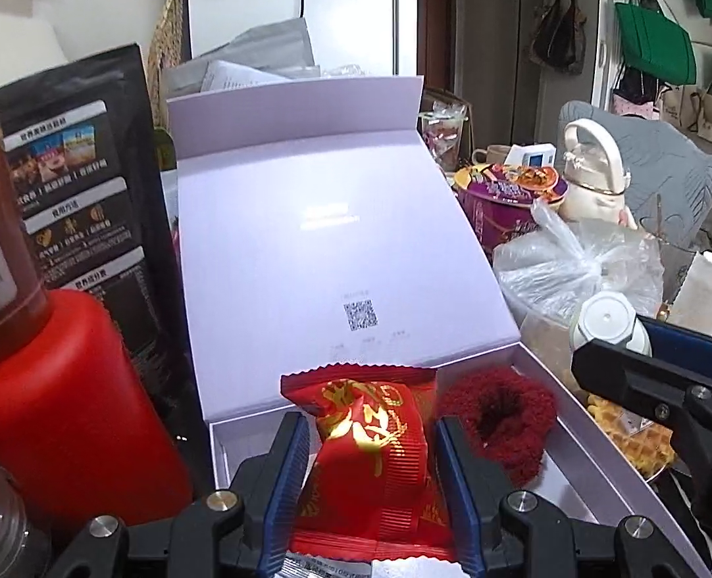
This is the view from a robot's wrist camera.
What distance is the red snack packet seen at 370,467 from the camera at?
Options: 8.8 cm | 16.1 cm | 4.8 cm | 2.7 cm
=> 8.8 cm
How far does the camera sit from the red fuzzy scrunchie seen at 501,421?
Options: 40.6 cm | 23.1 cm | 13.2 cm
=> 23.1 cm
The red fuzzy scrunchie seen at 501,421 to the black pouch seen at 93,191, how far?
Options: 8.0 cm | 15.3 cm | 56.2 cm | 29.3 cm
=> 29.3 cm
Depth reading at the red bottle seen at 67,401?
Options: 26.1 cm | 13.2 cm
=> 13.2 cm
